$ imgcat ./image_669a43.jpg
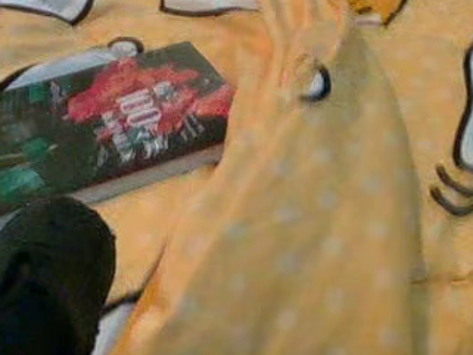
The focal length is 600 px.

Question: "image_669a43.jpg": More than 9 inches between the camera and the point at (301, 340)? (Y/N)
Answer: Y

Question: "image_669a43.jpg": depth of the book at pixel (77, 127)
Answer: 16 inches

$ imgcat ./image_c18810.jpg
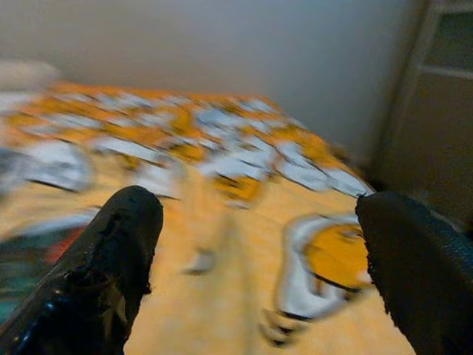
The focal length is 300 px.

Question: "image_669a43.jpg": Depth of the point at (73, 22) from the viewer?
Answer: 21 inches

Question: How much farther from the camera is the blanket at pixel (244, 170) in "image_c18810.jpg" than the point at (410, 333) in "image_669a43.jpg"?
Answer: 13 inches

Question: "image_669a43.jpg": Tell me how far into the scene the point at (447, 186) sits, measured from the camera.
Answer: 14 inches

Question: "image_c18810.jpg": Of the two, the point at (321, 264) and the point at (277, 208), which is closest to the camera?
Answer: The point at (321, 264)

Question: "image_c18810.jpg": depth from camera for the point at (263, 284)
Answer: 14 inches

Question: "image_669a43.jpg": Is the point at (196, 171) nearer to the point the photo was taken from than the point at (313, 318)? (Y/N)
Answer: N

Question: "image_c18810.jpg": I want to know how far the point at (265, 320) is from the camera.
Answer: 12 inches

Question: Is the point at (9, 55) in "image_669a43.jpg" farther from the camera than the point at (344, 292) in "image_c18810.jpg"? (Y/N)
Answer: Y

